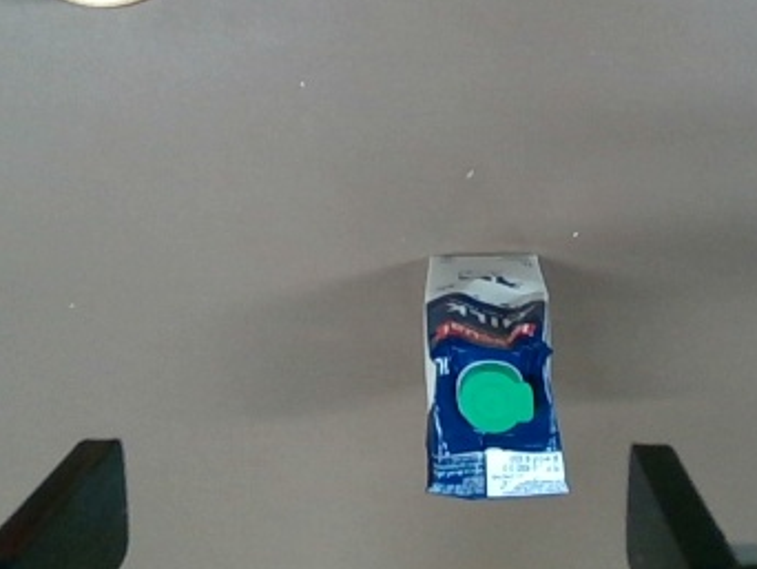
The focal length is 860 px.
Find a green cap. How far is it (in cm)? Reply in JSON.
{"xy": [494, 395], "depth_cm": 40.3}
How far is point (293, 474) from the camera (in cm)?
62.7
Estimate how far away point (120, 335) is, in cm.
61.2
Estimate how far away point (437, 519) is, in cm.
63.2
